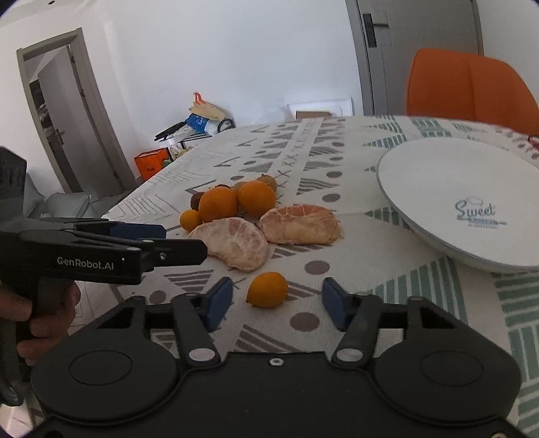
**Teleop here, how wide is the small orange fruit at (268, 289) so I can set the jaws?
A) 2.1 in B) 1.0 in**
B) 1.0 in

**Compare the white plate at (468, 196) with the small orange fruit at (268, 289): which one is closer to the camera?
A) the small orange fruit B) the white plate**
A) the small orange fruit

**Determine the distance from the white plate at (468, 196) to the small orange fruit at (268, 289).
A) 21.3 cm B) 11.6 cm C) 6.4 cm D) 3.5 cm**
A) 21.3 cm

